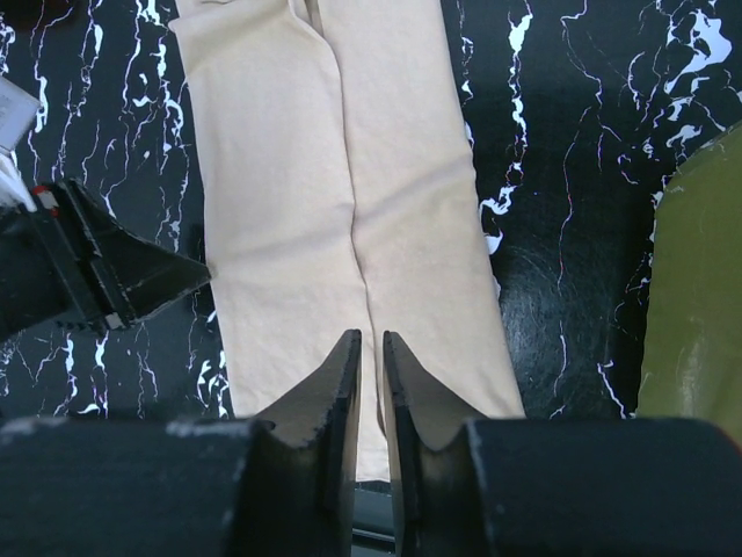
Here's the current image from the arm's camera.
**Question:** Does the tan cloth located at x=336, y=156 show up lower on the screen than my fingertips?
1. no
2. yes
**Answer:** 1

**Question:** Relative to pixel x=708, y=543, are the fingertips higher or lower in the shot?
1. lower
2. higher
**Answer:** 2

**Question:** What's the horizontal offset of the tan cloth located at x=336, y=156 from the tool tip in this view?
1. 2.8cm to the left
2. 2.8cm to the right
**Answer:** 1

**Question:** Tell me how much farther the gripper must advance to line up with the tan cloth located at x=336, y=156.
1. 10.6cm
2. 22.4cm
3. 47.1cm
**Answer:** 2

